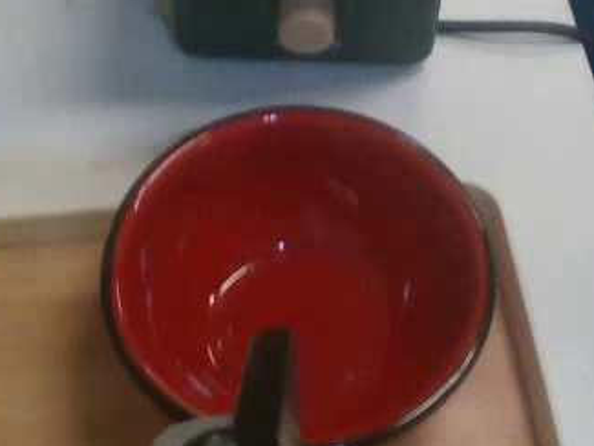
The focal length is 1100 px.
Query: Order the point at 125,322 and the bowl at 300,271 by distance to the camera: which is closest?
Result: Looks like the point at 125,322.
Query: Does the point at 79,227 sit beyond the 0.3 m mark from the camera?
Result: Yes
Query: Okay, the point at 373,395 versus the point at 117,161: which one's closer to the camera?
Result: The closer one is the point at 373,395.
